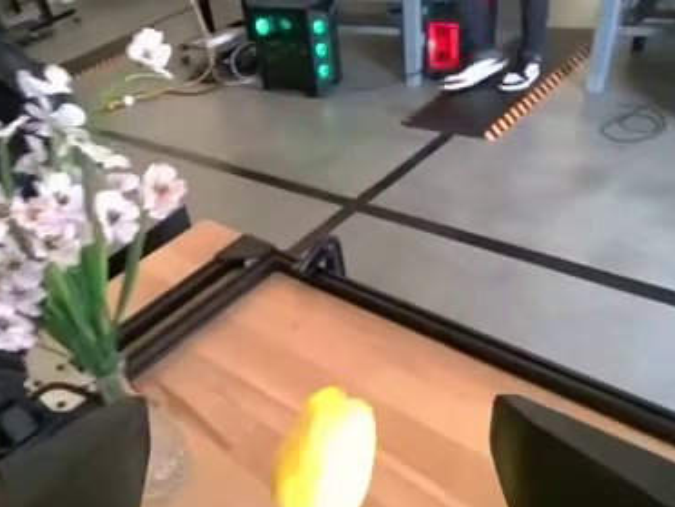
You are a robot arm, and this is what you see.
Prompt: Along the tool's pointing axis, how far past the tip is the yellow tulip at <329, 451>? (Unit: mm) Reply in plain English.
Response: The fingertips would come level with the yellow tulip at <329, 451> after a forward move of 73 mm.

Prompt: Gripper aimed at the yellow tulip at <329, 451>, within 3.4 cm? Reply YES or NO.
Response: NO

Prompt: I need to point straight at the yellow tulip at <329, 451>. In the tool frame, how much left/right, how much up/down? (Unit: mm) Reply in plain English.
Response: The sideways and vertical offset from the gripper's axis to the yellow tulip at <329, 451> is 10 mm right and 53 mm down.

